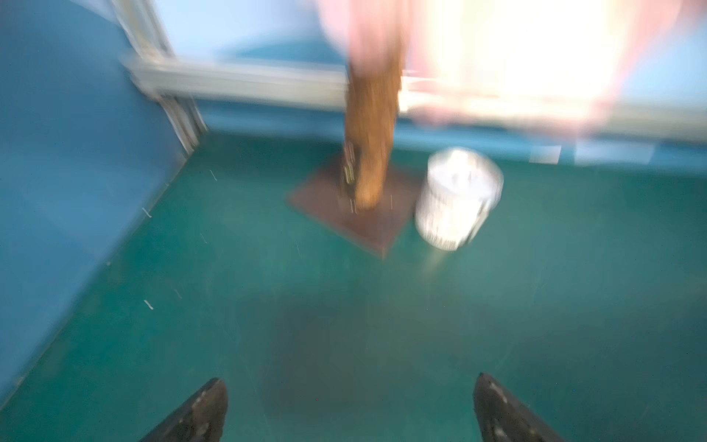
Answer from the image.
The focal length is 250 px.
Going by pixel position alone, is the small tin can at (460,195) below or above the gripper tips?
above
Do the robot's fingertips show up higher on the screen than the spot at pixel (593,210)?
no
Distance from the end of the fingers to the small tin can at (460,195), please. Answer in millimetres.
191
